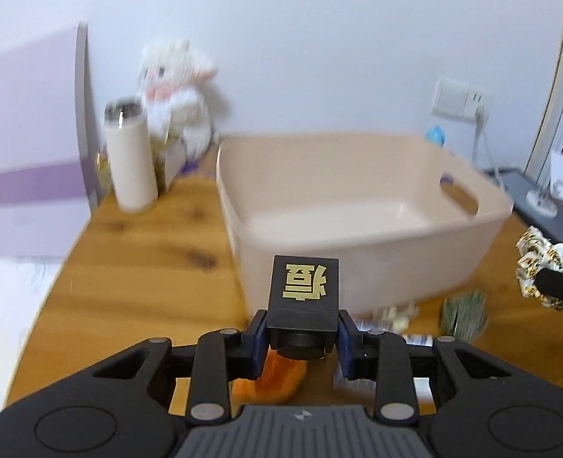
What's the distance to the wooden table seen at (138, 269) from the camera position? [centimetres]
34.9 cm.
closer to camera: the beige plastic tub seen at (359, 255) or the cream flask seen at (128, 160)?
The beige plastic tub.
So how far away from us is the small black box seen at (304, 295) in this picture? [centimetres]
13.6 cm.
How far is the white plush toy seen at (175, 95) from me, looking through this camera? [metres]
0.509 m.
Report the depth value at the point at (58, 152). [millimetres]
556 mm.
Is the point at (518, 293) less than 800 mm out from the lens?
Yes.
